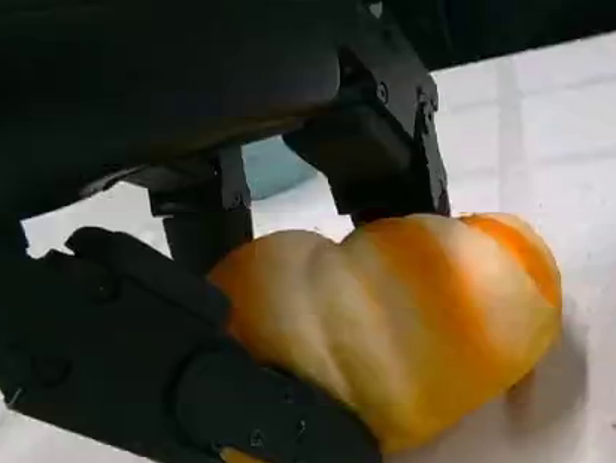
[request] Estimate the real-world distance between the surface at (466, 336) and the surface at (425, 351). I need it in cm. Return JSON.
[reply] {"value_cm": 0.9}
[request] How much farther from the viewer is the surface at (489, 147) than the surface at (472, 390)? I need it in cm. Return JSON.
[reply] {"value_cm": 16.5}
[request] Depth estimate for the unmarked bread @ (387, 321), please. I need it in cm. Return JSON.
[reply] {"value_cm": 12.6}
